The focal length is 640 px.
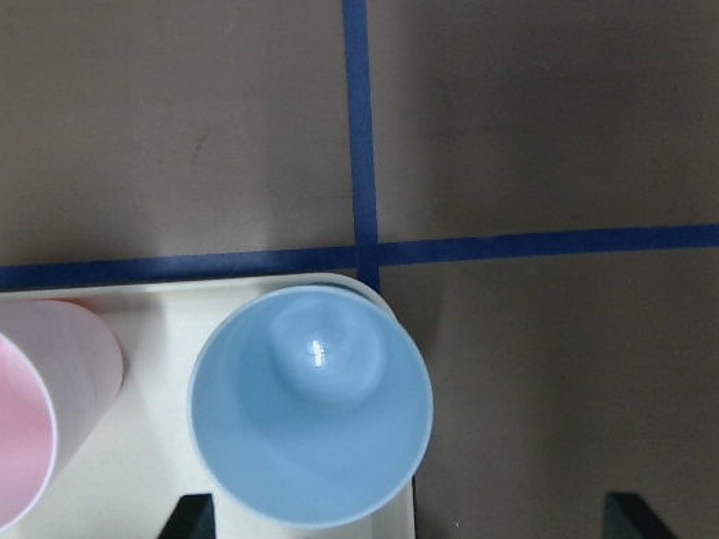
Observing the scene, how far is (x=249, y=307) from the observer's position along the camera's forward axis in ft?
0.688

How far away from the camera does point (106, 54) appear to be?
272 mm

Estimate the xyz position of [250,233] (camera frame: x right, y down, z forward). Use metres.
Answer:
(-0.048, -0.016, 0.279)

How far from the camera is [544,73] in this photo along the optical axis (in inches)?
10.64

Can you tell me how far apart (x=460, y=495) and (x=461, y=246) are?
11.4 centimetres

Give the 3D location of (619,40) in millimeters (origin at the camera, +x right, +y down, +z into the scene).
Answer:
(110, -97, 269)

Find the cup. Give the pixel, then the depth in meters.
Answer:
(310, 418), 0.271 meters

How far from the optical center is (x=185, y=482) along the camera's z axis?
0.289m

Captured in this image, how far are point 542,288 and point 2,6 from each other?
10.26 inches

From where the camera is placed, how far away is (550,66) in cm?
27.0

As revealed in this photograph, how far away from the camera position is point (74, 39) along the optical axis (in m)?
0.271

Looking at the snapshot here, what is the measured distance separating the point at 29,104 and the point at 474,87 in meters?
0.190

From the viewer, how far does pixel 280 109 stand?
27.3cm

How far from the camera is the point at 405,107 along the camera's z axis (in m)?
0.273

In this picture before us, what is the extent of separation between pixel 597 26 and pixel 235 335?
19.6cm
